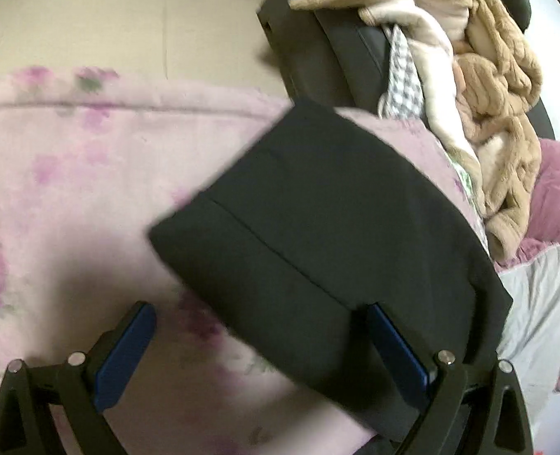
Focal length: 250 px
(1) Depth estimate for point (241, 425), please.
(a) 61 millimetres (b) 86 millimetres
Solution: b
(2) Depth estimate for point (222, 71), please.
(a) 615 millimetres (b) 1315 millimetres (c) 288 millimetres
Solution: a
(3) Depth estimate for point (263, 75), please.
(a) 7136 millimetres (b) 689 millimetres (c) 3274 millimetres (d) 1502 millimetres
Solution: b
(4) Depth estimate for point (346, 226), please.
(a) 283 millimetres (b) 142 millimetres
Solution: b
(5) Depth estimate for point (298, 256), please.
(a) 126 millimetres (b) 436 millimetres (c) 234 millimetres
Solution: a
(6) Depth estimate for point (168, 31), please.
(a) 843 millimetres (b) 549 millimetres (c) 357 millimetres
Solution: b
